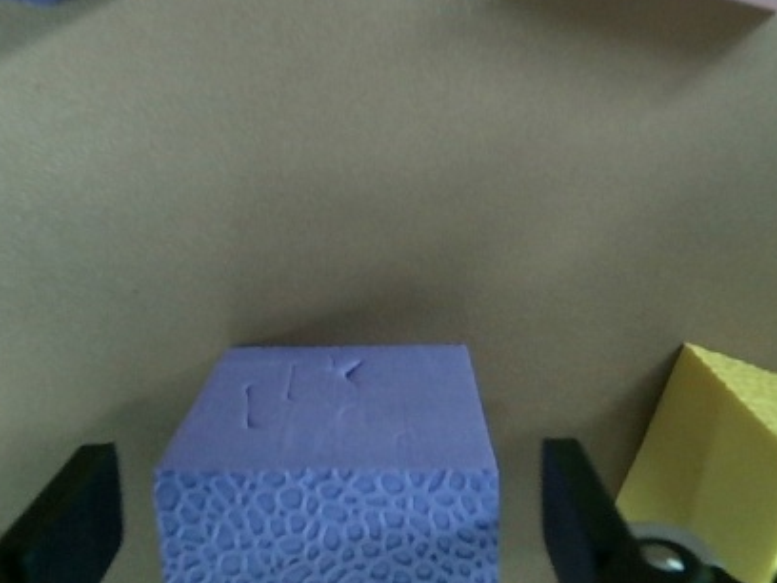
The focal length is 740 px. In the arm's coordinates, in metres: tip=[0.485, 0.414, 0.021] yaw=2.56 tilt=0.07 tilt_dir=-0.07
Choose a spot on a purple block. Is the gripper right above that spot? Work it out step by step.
Purple block: at (326, 479)
Going straight down, the gripper lands at: (331, 456)
Error right in the picture ≈ 0.004 m
Error up in the picture ≈ 0.014 m, after correcting for the viewing angle (in raw pixels, the point is below the landing spot)
Picture right, in the arm's axes = (cos(yaw), sin(yaw)) = (cos(2.56), sin(2.56)) = (-0.836, 0.549)
Picture up, in the arm's axes = (-sin(yaw), cos(yaw)) = (-0.549, -0.836)
Move = error right · picture right + error up · picture up = 0.004 · (-0.836, 0.549) + 0.014 · (-0.549, -0.836) = (-0.011, -0.010) m
Goal = tip + move = (0.485, 0.414) + (-0.011, -0.010) = (0.474, 0.404) m
Length of the move = √((-0.011)² + (-0.010)²) = 0.015 m
Lined up (within 0.02 m)? 0.015 < 0.02, so yes
